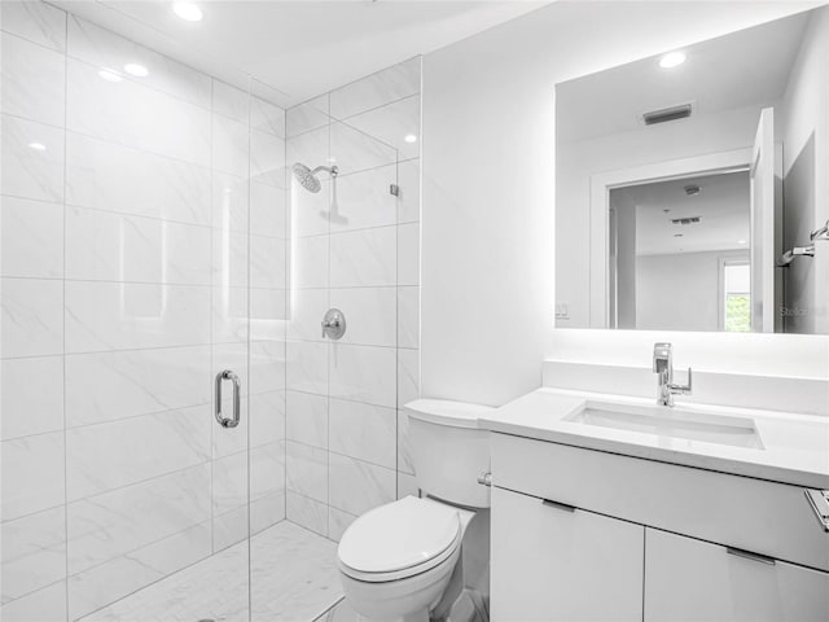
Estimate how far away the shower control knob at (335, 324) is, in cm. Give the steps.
Edge pixels: (334, 308), (334, 340)
Actual size: about 13.1 cm
Size in pixels = 340 - 308 = 32 px
Focal length: about 440 px
Distance from the camera = focal length * actual size / size in pixels = 440 * 13.1 / 32 = 180.1 cm
